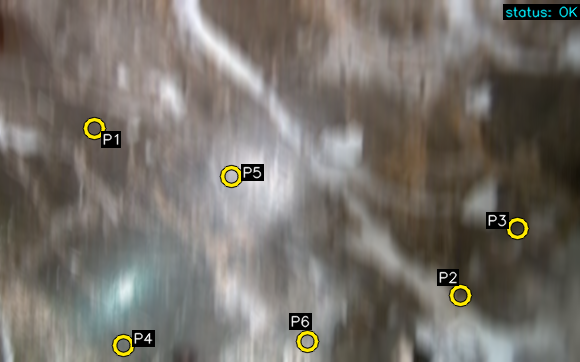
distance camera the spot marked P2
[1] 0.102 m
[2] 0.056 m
1

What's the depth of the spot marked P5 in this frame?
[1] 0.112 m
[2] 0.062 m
1

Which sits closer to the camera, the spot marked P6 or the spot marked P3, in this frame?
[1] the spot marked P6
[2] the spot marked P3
2

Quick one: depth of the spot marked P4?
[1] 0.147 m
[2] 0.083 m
1

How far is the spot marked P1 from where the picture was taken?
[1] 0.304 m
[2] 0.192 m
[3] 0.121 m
3

